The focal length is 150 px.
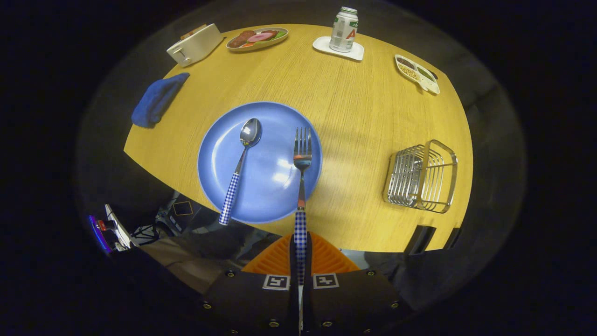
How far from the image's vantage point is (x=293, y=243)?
0.118m

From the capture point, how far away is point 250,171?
0.245m

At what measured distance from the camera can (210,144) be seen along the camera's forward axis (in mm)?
232

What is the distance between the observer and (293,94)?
0.262 meters

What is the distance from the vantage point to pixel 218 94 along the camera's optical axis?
0.267 meters

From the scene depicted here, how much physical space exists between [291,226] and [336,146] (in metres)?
0.171

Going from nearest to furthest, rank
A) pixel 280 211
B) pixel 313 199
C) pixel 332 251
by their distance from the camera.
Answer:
pixel 332 251 → pixel 280 211 → pixel 313 199

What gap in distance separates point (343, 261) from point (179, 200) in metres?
1.030

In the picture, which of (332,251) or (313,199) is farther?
(313,199)

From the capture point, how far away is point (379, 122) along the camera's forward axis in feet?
0.834

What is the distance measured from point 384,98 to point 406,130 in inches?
3.74

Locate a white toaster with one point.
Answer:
(193, 45)

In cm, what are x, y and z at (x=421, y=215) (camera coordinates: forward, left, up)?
(23.4, -24.9, -10.0)

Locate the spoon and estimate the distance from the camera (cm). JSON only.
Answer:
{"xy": [240, 163], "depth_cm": 23.5}

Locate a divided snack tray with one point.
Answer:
(416,73)

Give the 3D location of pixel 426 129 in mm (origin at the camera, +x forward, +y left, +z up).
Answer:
(250, -288, 117)

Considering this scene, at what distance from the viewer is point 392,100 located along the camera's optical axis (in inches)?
10.14

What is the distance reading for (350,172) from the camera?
0.813ft

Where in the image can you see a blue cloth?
(157, 99)

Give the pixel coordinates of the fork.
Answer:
(301, 186)

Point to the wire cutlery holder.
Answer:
[422,177]

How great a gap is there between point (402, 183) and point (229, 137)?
302mm

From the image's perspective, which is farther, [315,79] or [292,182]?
[315,79]
